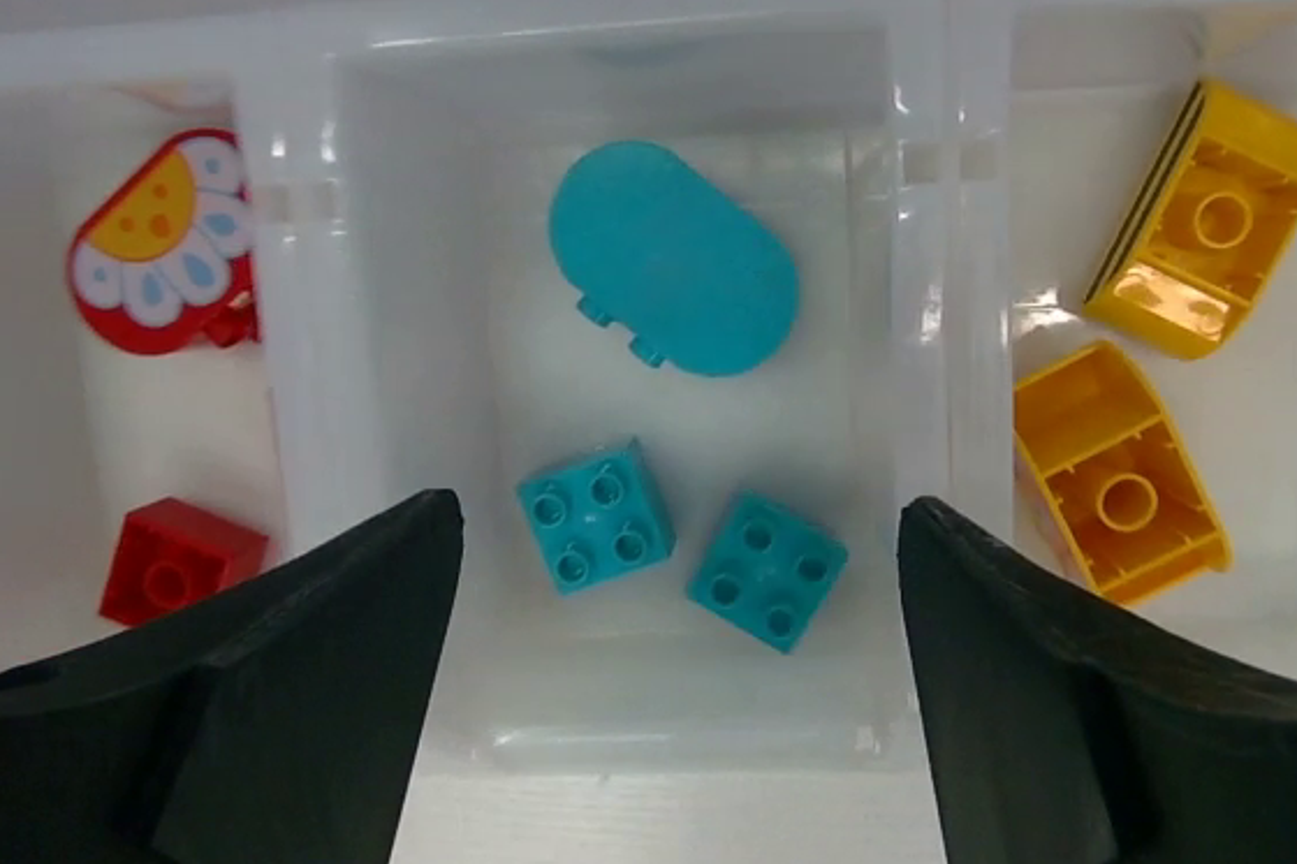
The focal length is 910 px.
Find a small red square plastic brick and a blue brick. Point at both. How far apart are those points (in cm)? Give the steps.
Small red square plastic brick: pixel (177, 557), depth ≈ 24.2 cm
Blue brick: pixel (770, 568), depth ≈ 23.2 cm
Gap in the image plane ≈ 15.9 cm
Depth gap = 24.2 − 23.2 = 1.0 cm
Straight-line distance = √(gap in the image plane² + depth gap²) = √(15.9² + 1.0²) = 15.9 cm
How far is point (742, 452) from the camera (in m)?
0.244
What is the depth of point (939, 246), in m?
0.158
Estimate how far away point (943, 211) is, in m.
0.158
